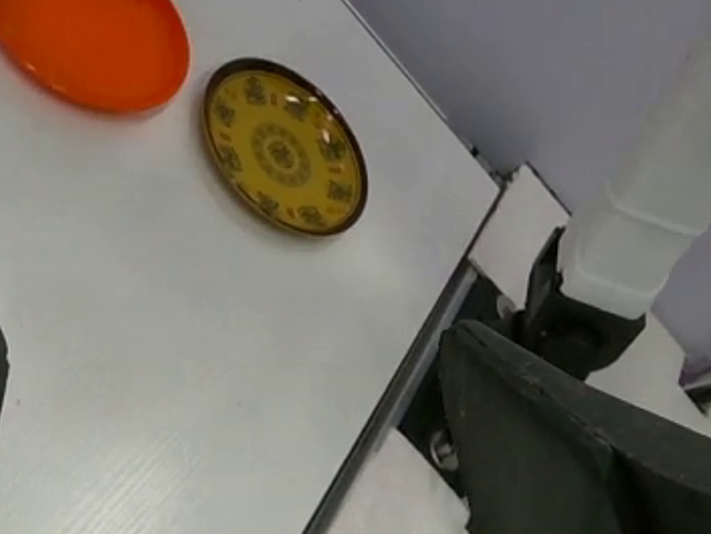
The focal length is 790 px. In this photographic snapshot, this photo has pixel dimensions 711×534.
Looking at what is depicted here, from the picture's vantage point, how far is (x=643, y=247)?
48.0 centimetres

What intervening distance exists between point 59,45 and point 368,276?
10.80 inches

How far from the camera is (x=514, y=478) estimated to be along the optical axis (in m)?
0.113

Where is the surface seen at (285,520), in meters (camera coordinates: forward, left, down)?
(0.458, 0.041, 0.146)

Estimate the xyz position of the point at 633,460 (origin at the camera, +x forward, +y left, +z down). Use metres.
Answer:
(0.083, -0.027, 0.019)

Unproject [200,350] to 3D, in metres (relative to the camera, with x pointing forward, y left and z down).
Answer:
(0.466, 0.092, 0.050)

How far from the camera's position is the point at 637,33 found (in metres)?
0.738

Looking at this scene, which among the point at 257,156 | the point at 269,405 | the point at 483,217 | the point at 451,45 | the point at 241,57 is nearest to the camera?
the point at 269,405

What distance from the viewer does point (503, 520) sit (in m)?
0.118

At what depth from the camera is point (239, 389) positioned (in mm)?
474

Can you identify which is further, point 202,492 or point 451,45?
point 451,45

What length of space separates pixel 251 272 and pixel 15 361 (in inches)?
7.00

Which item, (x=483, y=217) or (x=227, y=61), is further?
(x=483, y=217)

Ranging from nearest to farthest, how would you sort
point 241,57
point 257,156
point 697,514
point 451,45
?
point 697,514 < point 257,156 < point 241,57 < point 451,45

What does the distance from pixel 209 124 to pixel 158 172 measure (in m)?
0.058

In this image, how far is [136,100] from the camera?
0.501 meters

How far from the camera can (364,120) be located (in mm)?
687

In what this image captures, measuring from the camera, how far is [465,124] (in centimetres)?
84.6

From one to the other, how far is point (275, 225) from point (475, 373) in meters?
0.434

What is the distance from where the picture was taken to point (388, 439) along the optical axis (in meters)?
0.540

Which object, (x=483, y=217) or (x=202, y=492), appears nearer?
(x=202, y=492)

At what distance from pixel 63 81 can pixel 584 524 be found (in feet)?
1.481

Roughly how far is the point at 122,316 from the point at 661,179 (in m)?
0.305
